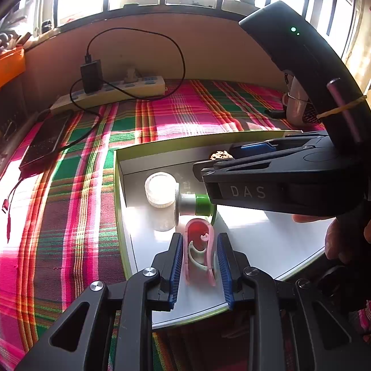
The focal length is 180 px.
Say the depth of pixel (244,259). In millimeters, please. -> 84 millimeters
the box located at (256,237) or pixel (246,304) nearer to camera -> pixel (246,304)
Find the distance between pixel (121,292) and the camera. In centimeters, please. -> 7 centimeters
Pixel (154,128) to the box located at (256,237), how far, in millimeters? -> 189 millimeters
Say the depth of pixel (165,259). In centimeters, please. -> 9 centimeters
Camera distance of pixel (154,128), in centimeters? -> 24 centimeters
